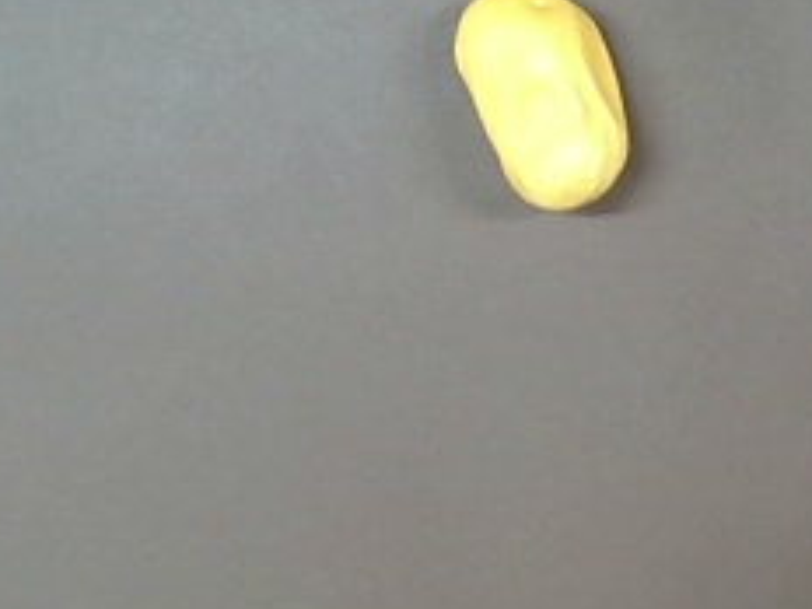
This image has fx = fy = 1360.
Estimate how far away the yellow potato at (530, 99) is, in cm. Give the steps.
Real span ≈ 5.4 cm
Opposite edges: (481, 121), (609, 65)
Span in the image = √((609 - 481)² + (121 - 65)²) = 140 px
Depth = focal length × real span / span in the image = 1360 × 5.4 / 140 = 52.5 cm
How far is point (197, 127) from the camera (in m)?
0.585
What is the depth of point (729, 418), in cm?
59.6
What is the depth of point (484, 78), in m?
0.517
